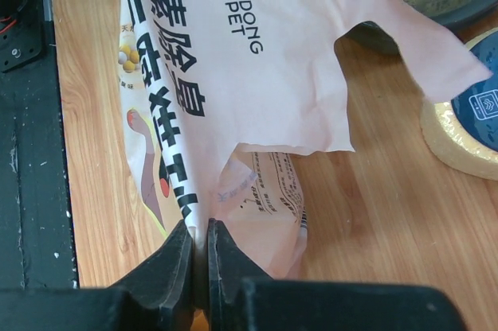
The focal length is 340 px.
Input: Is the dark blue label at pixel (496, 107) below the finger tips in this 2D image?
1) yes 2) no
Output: 2
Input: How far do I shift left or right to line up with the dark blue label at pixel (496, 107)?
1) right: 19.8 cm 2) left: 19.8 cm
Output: 1
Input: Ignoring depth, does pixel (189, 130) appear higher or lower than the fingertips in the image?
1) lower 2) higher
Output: 2
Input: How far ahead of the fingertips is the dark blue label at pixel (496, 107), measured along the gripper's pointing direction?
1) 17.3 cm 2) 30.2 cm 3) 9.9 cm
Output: 3
